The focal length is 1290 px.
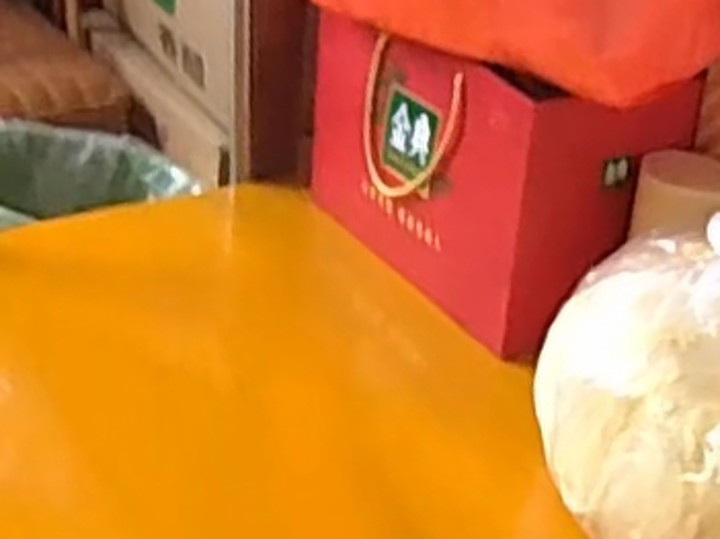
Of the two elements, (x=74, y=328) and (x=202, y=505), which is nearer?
(x=202, y=505)

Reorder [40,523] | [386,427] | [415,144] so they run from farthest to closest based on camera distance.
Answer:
[415,144] → [386,427] → [40,523]

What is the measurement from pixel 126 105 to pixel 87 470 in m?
0.730

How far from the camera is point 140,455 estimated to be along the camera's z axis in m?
0.857

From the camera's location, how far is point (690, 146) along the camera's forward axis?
3.240ft

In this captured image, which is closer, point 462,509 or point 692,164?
point 462,509

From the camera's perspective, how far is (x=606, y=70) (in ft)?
2.808

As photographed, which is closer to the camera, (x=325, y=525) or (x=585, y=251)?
(x=325, y=525)

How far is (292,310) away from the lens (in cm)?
104.9

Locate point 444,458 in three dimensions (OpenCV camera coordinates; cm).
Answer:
(5.8, 12.9, 88.1)

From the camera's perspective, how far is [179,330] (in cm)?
100.0

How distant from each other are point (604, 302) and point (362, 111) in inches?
14.65

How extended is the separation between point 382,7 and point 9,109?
64.1cm

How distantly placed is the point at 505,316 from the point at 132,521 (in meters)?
0.318

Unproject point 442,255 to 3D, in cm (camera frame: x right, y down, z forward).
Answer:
(6.6, -1.2, 103.3)

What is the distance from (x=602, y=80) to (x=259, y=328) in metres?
0.337

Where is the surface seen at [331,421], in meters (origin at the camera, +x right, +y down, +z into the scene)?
(-0.020, 0.107, 0.916)

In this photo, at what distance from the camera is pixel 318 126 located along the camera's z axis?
116.8cm

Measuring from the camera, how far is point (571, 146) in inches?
36.64

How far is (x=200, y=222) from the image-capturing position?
117.0cm

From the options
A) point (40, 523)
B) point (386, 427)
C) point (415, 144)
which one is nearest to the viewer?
point (40, 523)

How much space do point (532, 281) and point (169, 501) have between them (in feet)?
1.011

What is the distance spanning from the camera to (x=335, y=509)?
2.701 feet
